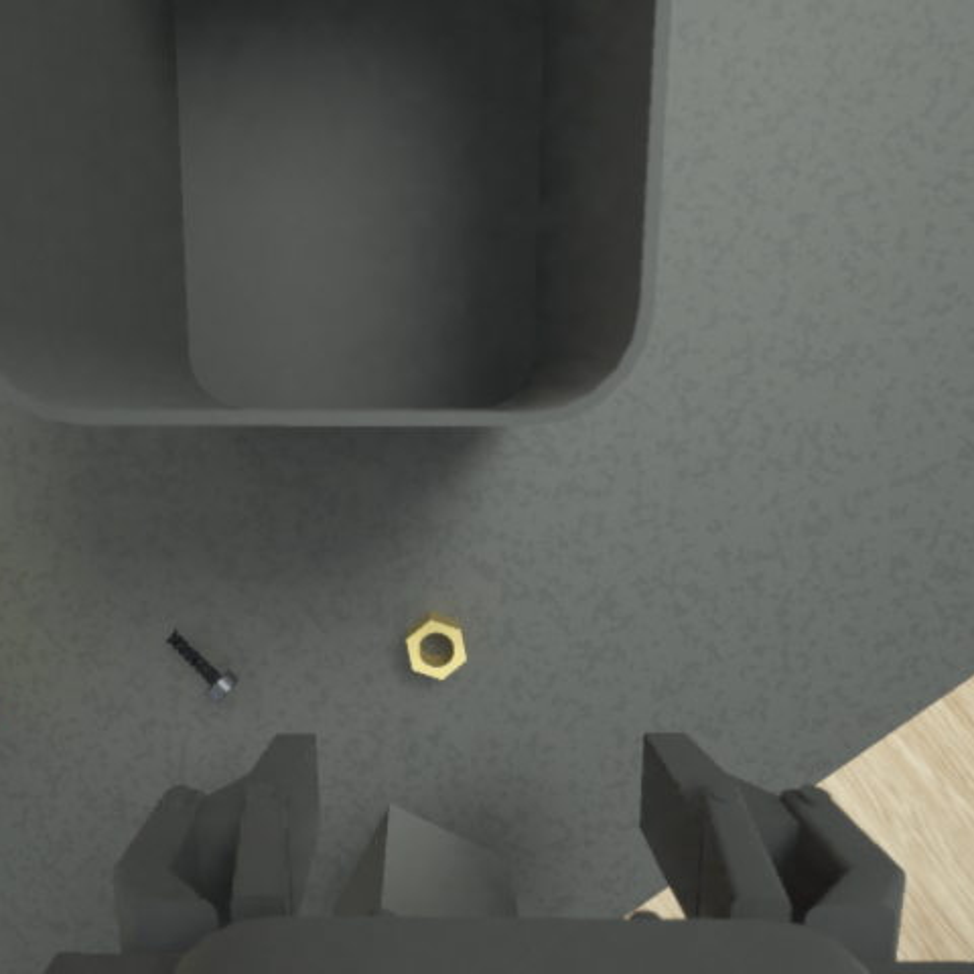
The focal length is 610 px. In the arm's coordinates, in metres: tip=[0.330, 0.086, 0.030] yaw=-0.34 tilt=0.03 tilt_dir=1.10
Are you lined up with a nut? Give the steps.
Nut: pixel (443, 660)
Going straight down, the gripper lands at: (461, 666)
Error right in the picture ≈ -0.005 m
Error up in the picture ≈ 0.003 m
Picture right, in the arm's axes = (cos(yaw), sin(yaw)) = (cos(-0.34), sin(-0.34)) = (0.943, -0.333)
Picture up, in the arm's axes = (-sin(yaw), cos(yaw)) = (0.333, 0.943)
Move = error right × picture right + error up × picture up = -0.005 × (0.943, -0.333) + 0.003 × (0.333, 0.943) = (-0.004, 0.004) m
Goal = tip + move = (0.330, 0.086) + (-0.004, 0.004) = (0.326, 0.090) m
Length of the move = √((-0.004)² + 0.004²) = 0.006 m
Lined up (within 0.02 m)? 0.006 < 0.02, so yes
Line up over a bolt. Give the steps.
Bolt: pixel (203, 668)
Going straight down, the gripper lands at: (461, 666)
Error right in the picture ≈ -0.078 m
Error up in the picture ≈ 0.002 m
Picture right, in the arm's axes = (cos(yaw), sin(yaw)) = (cos(-0.34), sin(-0.34)) = (0.943, -0.333)
Picture up, in the arm's axes = (-sin(yaw), cos(yaw)) = (0.333, 0.943)
Move = error right × picture right + error up × picture up = -0.078 × (0.943, -0.333) + 0.002 × (0.333, 0.943) = (-0.073, 0.028) m
Goal = tip + move = (0.330, 0.086) + (-0.073, 0.028) = (0.257, 0.114) m
Length of the move = √((-0.073)² + 0.028²) = 0.078 m
Lined up to begin with (within 0.02 m)? 0.078 ≥ 0.02, so no
